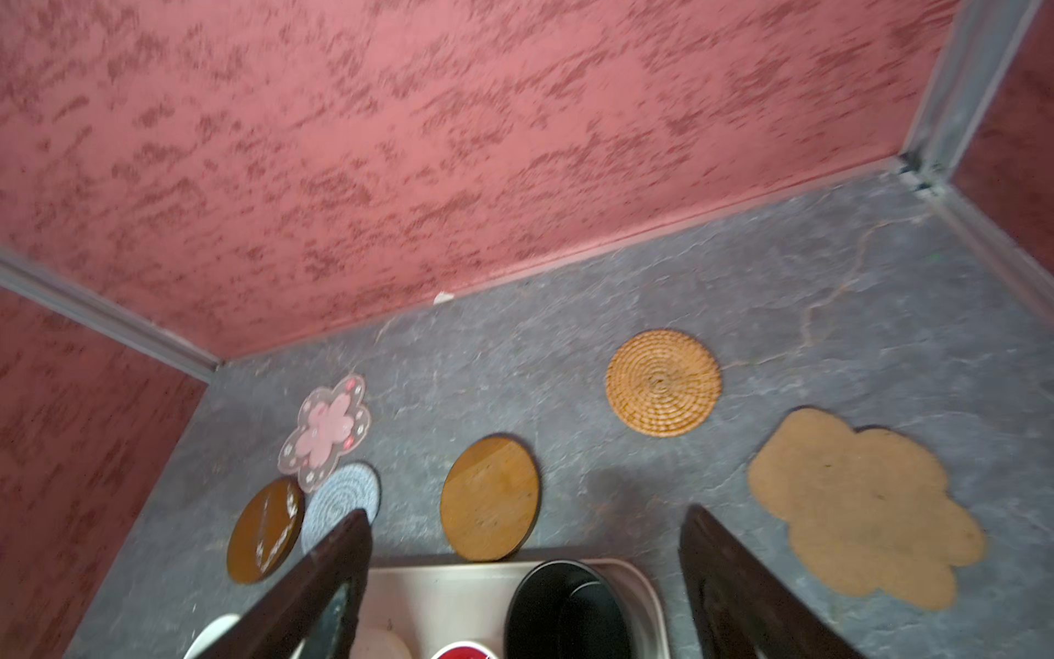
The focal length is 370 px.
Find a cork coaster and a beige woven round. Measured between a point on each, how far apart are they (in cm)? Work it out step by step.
Cork coaster: at (488, 504), depth ≈ 37.1 cm
Beige woven round: at (664, 374), depth ≈ 37.1 cm
Difference across the image ≈ 21.5 cm
Depth difference = 37.1 − 37.1 = 0.0 cm
Total distance = √(difference across the image² + depth difference²) = √(21.5² + 0.0²) = 21.5 cm
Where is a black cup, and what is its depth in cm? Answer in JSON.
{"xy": [565, 621], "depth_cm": 29.2}
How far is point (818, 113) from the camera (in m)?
0.39
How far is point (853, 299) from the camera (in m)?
0.34
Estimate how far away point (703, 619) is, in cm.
8.4
